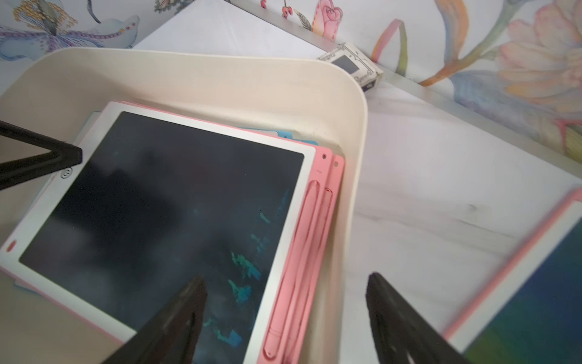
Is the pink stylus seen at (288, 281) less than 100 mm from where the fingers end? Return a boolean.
True

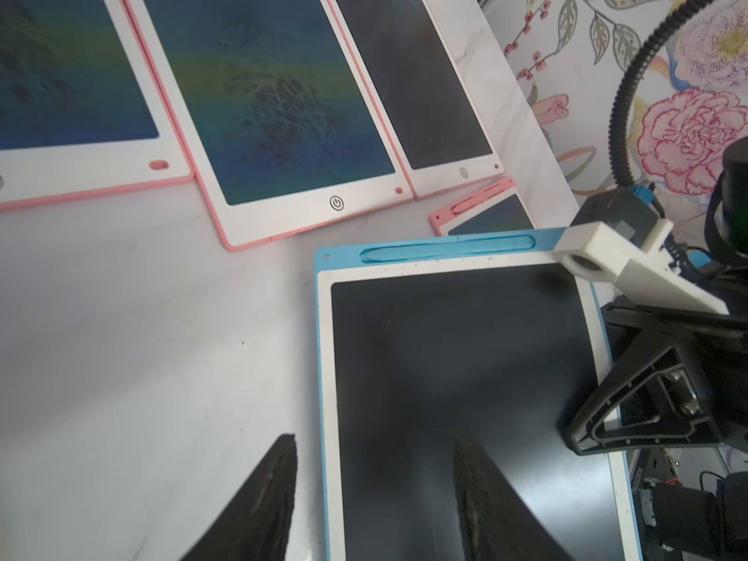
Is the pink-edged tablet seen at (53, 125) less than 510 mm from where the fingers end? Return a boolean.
True

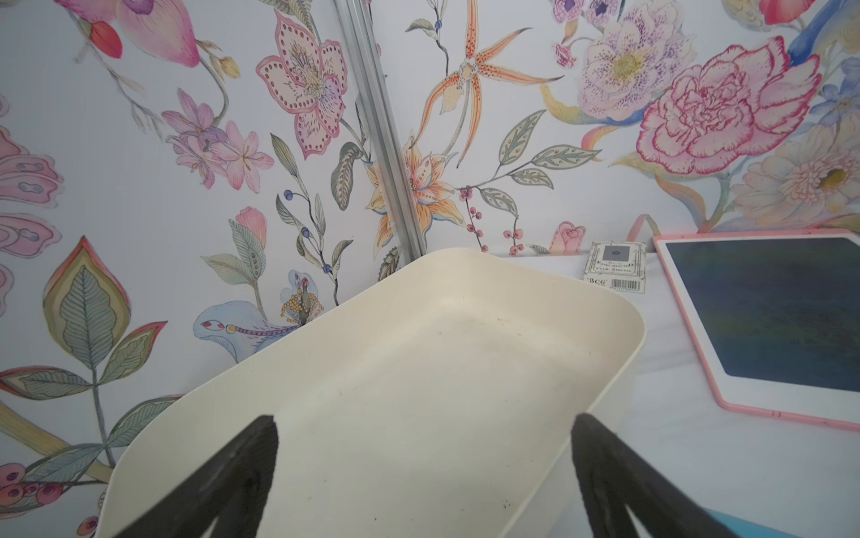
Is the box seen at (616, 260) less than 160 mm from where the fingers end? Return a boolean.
False

